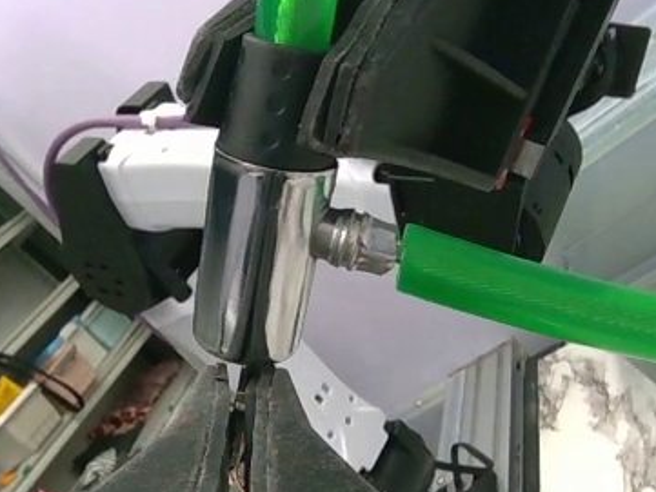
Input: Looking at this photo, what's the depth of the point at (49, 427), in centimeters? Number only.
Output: 228.4
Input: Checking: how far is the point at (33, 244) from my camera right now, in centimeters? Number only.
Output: 283.6
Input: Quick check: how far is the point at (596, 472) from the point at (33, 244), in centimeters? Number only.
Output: 268.5
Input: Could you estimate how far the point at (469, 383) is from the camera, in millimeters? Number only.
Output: 815
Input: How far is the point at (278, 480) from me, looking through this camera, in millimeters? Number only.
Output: 83
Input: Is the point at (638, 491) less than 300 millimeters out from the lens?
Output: no
